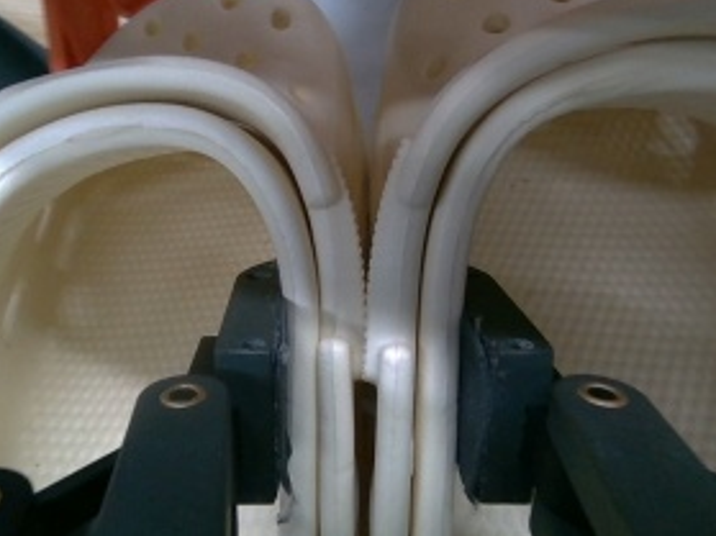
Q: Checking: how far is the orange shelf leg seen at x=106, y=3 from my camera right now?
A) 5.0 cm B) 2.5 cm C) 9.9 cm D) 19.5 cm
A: D
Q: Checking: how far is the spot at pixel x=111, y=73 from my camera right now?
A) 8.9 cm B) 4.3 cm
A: A
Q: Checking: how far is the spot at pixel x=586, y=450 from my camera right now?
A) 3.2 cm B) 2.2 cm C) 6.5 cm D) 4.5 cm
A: C
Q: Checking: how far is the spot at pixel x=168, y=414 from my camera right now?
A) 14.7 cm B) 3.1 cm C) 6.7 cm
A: C
